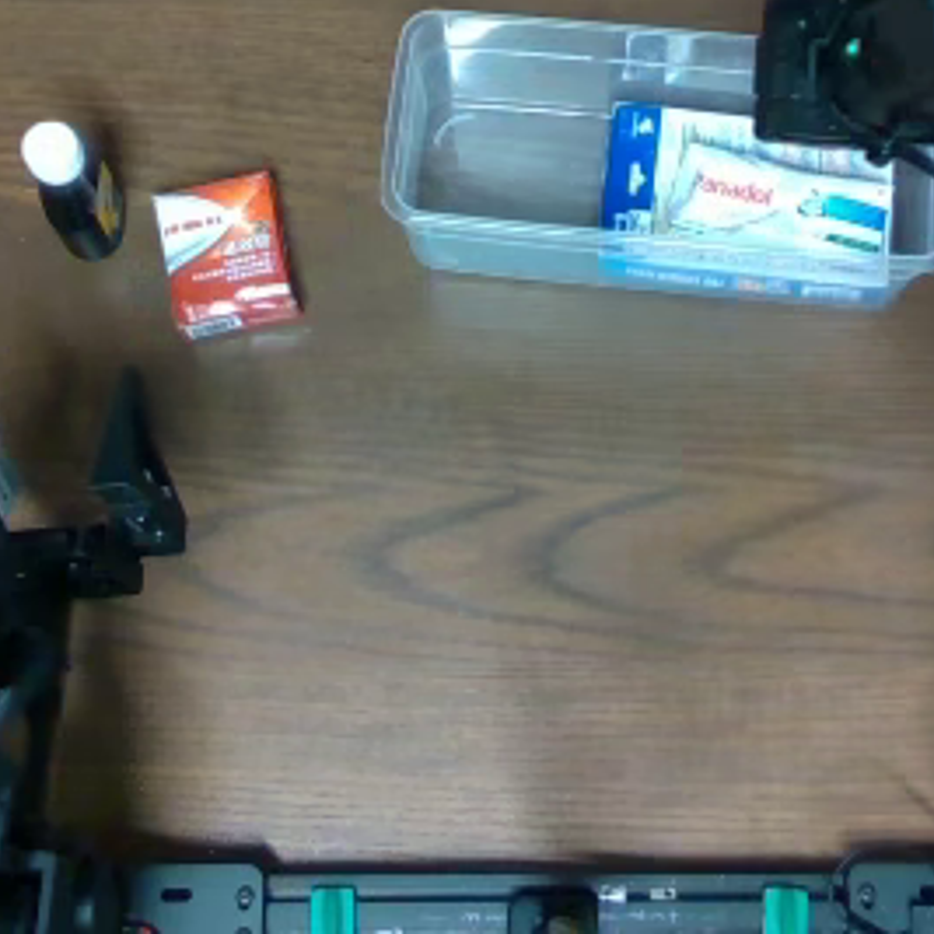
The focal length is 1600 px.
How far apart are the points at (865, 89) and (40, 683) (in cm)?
43.2
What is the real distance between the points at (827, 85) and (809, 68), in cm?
1.2
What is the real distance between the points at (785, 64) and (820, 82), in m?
0.018
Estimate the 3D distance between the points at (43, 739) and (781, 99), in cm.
42.3
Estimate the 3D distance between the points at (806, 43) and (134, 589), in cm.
39.2
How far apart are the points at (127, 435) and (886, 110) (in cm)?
36.0
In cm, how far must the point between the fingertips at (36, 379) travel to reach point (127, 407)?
6.3
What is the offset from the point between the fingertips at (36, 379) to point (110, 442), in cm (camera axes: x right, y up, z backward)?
4.6, -2.6, 5.2
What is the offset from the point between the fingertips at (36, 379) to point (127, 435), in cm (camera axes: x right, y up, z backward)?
5.4, -2.3, 5.1
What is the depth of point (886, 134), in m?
0.720
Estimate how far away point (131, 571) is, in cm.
72.5
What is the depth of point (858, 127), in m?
0.718
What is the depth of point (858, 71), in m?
0.675
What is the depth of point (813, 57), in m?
0.715
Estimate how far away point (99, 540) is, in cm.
69.2
